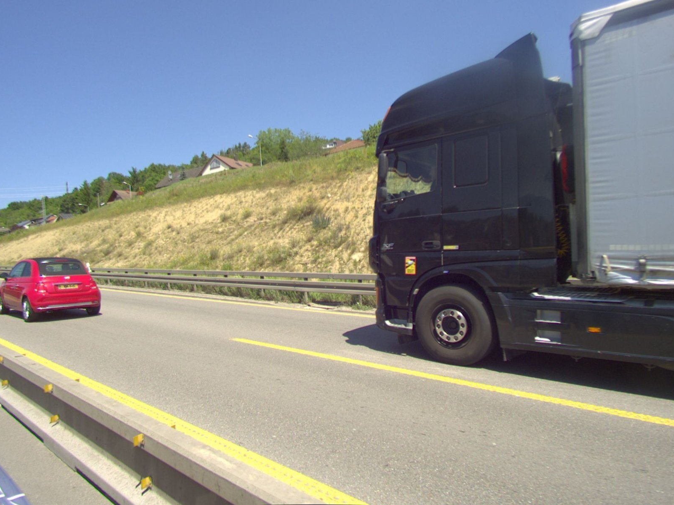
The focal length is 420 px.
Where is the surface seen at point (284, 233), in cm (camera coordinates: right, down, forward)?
(-289, -100, 2264)

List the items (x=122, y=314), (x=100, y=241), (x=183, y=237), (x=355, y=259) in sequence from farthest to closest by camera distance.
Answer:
(x=100, y=241) → (x=183, y=237) → (x=355, y=259) → (x=122, y=314)

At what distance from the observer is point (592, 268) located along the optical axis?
183 inches

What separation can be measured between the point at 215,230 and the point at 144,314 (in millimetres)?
17525

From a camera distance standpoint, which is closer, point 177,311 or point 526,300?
point 526,300

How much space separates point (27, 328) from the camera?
28.2 ft

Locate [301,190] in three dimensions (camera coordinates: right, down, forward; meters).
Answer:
(-2.40, -4.03, 27.67)

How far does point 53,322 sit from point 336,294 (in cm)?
712

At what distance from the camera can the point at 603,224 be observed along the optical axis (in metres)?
4.55

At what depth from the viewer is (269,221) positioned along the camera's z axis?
24911mm

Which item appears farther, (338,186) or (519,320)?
(338,186)

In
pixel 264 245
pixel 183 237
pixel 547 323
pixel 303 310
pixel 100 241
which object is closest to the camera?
pixel 547 323

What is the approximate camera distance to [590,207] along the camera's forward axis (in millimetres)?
4629

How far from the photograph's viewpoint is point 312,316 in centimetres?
1002

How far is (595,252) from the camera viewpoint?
462 cm

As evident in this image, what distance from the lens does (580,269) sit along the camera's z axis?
4687 millimetres

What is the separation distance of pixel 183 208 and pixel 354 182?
18835mm

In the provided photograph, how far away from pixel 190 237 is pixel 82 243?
19.7 m

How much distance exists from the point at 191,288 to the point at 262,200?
45.6 ft

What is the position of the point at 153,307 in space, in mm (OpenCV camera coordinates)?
(-5435, 1589, 12108)

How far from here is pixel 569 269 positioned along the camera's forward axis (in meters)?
4.75

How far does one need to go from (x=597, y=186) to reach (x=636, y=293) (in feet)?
4.41

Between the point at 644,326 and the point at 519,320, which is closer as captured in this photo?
the point at 644,326
